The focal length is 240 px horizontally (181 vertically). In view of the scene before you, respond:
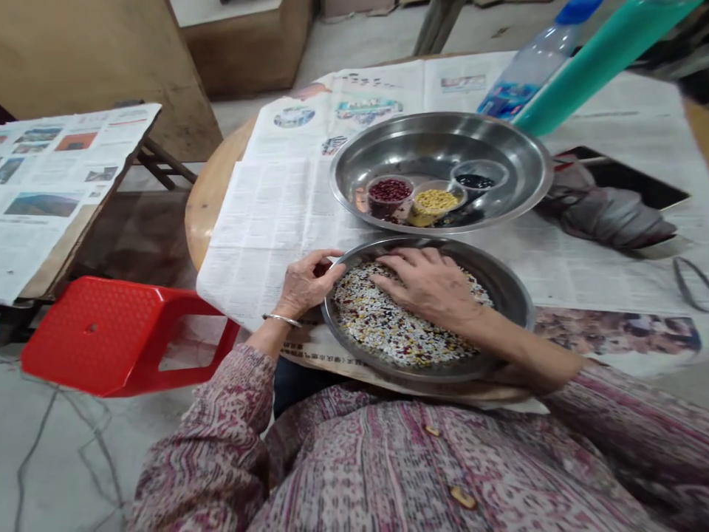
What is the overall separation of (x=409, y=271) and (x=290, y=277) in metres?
0.150

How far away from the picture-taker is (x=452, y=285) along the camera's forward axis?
1.061ft

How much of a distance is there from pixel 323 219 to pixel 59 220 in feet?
2.391

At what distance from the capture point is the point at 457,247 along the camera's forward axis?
40.3 cm

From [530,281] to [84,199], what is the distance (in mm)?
1007

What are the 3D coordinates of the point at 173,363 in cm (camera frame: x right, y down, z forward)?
(-69.6, 51.8, 75.4)

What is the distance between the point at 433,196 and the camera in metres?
0.393

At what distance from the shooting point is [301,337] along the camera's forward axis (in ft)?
1.117

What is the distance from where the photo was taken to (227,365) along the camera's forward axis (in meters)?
0.242

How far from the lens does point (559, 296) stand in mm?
419

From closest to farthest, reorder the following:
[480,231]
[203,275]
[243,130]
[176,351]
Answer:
[203,275] → [480,231] → [243,130] → [176,351]

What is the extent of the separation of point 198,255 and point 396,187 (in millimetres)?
363

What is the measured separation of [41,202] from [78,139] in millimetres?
343

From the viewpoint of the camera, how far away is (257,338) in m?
0.274

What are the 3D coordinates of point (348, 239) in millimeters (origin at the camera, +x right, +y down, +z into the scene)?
(-13, -58, 415)

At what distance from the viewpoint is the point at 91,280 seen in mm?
405

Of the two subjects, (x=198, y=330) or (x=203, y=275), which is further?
(x=198, y=330)

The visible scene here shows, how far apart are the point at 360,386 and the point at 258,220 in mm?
405

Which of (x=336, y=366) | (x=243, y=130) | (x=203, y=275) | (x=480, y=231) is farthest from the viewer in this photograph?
(x=243, y=130)

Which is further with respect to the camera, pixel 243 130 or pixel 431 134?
pixel 243 130

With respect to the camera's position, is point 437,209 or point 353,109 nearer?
point 437,209

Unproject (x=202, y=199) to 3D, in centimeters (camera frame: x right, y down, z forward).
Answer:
(-31.0, -18.7, 43.1)

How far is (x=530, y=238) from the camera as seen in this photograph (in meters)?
0.454
